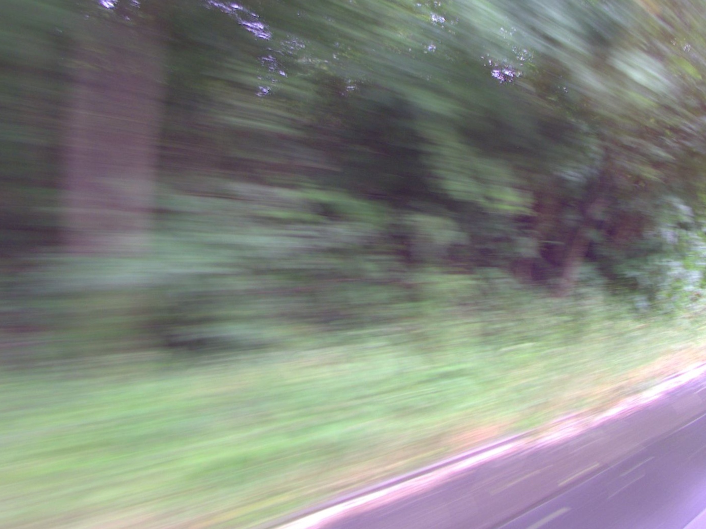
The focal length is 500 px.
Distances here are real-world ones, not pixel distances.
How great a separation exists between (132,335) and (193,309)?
46 centimetres

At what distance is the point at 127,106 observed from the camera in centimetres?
357

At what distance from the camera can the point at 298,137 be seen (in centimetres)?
442

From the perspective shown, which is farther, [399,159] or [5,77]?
[399,159]

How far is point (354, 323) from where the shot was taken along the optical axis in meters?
5.72

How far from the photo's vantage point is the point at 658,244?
830 cm

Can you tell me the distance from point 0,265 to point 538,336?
220 inches

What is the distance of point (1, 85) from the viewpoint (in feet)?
10.2

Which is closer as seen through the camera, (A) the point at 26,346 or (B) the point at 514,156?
(A) the point at 26,346

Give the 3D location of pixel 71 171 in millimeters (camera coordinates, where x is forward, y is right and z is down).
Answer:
(6954, -3659, -1173)

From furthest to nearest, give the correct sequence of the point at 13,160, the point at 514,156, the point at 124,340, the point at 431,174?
the point at 431,174 → the point at 514,156 → the point at 13,160 → the point at 124,340

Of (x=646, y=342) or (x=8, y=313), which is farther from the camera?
(x=646, y=342)

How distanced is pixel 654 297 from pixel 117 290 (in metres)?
9.65

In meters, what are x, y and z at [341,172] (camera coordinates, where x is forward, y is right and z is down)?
(6.81, -0.14, -1.20)

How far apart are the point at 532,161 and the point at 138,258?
4291 millimetres

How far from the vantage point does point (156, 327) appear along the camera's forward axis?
4.27m

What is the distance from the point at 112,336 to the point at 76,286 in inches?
39.7

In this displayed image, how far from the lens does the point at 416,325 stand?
6053mm

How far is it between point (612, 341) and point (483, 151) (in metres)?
2.98

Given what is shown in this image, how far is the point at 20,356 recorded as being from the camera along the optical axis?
12.8ft

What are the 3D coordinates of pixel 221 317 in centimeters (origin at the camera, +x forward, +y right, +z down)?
(411, -103, 41)

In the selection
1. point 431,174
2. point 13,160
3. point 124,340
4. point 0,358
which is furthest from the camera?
point 431,174

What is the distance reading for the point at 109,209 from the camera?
12.1 ft
